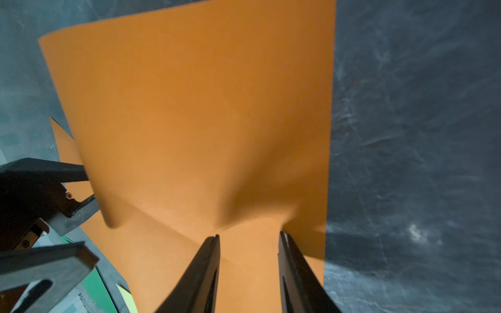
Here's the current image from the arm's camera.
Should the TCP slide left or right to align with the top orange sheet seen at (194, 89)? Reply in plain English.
To line up with the top orange sheet, the gripper must shift left.

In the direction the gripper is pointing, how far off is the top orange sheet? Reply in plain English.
The approach depth from the fingertips to the top orange sheet is about 2.5 centimeters.

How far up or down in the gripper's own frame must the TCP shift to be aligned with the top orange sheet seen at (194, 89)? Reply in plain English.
The up/down move of the end effector in its own frame that lines it up with the top orange sheet seen at (194, 89) is 7.5 centimeters up.

